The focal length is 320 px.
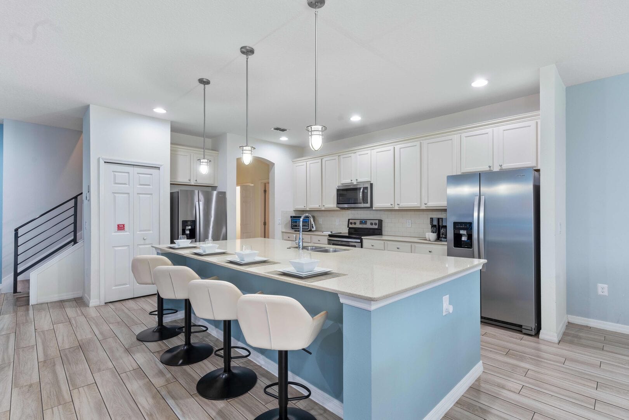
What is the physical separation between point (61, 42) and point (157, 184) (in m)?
2.43

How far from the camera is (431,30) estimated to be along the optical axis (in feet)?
8.13

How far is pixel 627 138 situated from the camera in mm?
3275

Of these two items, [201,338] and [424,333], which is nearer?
[424,333]

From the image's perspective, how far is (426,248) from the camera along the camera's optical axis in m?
4.24

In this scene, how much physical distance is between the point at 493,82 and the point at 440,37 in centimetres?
127

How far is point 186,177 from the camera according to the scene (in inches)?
218

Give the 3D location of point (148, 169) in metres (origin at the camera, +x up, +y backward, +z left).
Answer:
(0.60, -4.75, 2.49)

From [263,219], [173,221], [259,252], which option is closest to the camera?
[259,252]

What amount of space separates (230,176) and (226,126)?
2.87ft

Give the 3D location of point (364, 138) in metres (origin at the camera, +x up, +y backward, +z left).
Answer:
(1.32, -5.85, -0.91)

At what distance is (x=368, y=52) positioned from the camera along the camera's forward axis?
2832 millimetres

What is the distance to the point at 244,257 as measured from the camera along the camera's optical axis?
7.90 ft

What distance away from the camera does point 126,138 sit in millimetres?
4523

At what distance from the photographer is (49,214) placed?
553cm

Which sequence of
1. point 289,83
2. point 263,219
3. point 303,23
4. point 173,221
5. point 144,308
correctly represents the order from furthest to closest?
point 263,219 > point 173,221 > point 144,308 > point 289,83 > point 303,23

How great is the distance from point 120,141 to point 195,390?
3.69 m

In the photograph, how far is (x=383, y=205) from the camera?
5.05 meters

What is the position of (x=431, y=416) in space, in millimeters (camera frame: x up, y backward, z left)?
(-1229, -1889, -695)

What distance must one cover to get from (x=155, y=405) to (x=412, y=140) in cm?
427

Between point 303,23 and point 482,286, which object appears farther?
point 482,286

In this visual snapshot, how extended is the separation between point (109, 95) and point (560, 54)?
15.8 feet

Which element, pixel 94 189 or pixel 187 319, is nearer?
pixel 187 319
